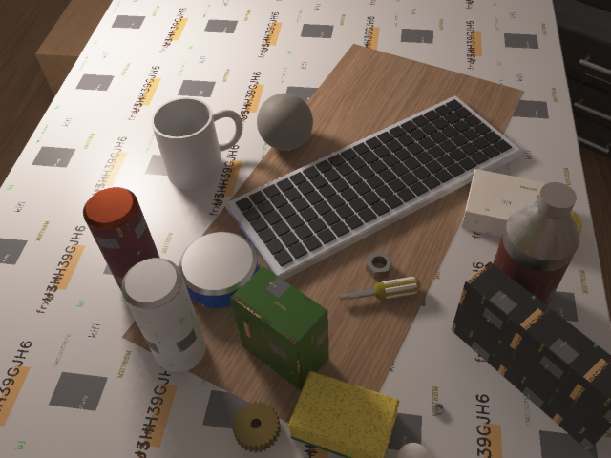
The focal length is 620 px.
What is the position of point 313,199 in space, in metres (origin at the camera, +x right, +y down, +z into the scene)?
(0.010, -0.035, 0.742)

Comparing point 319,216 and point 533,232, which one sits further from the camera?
point 319,216

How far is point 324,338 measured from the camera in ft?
1.923

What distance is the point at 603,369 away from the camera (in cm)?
51.3

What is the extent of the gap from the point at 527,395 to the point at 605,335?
115mm

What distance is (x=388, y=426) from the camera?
1.811 ft

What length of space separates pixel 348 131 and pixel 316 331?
36.2cm

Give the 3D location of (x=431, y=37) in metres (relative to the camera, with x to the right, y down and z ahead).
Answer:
(0.196, -0.299, 0.963)

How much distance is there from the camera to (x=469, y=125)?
816mm

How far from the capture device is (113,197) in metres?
0.600

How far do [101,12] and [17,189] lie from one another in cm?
115.7

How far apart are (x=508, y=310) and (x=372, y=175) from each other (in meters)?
0.273

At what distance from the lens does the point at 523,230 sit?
1.830ft

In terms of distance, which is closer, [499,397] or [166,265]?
[166,265]

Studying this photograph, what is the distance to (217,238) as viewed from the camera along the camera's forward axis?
689 millimetres

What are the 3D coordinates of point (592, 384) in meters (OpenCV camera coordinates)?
(0.235, 0.127, 0.506)

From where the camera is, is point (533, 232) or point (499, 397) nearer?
point (533, 232)

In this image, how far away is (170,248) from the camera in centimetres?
72.7

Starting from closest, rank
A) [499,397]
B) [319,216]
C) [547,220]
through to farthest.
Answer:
[547,220], [499,397], [319,216]

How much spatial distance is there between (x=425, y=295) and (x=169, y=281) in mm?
285

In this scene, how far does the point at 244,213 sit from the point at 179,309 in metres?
0.211

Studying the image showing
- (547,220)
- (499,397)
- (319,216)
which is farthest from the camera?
(319,216)

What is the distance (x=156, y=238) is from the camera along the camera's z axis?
0.738 m
